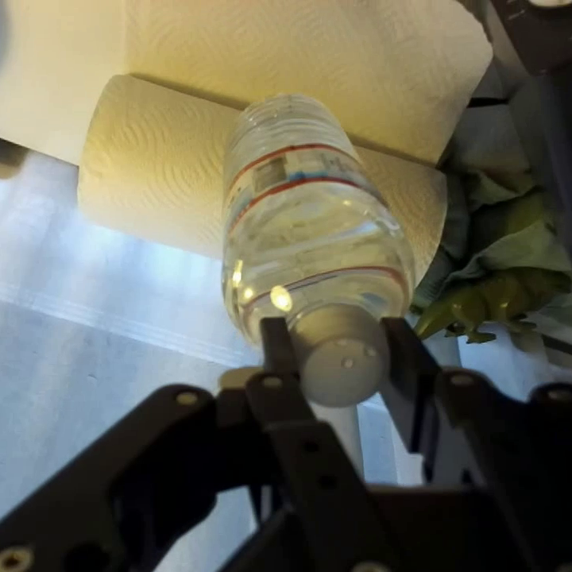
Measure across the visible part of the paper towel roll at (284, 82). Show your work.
Physical size ≈ 25.8 cm
Edge pixels: (154, 82), (478, 82)
Apparent size = 478 - 154 = 324 px
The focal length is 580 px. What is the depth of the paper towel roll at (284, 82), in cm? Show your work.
Depth = focal length · physical size / apparent size = 580 · 25.8 / 324 = 46.2 cm
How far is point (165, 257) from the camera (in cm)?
56.3
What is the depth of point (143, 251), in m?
0.558
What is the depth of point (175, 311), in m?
0.537
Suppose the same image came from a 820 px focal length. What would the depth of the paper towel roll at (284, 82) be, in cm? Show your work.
Depth = focal length · physical size / apparent size = 820 · 25.8 / 324 = 65.3 cm
